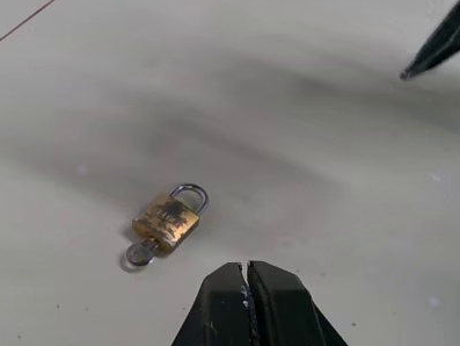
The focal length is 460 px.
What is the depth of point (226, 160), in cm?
23.9
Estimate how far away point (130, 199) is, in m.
0.21
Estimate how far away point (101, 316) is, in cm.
17.7
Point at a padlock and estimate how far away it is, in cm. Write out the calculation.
Location: (165, 223)
Endpoints: (147, 206), (181, 241)
Size in pixels = sqrt((181 - 147)^2 + (241 - 206)^2) = 49 px
Physical size: about 2.3 cm
Depth = focal length * physical size / size in pixels = 460 * 2.3 / 49 = 21.6 cm
